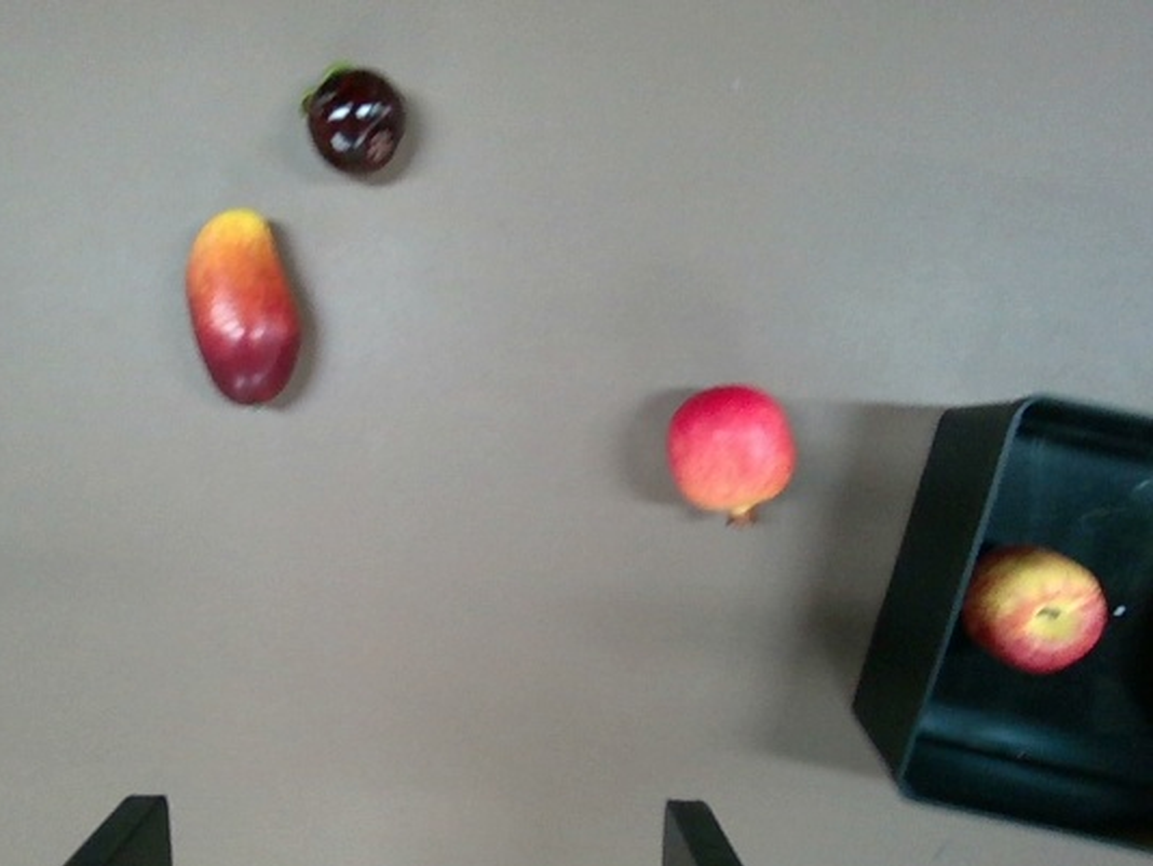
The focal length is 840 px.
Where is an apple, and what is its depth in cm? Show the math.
Location: (1035, 612)
Endpoints: (1012, 667), (1059, 555)
Span in the image = sqrt((1059 - 1012)^2 + (667 - 555)^2) = 121 px
Actual span: about 7.2 cm
Distance = focal length * actual span / span in the image = 840 * 7.2 / 121 = 50.0 cm
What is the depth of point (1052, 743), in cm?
57.4
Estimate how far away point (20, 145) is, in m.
0.558
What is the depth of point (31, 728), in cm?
64.1
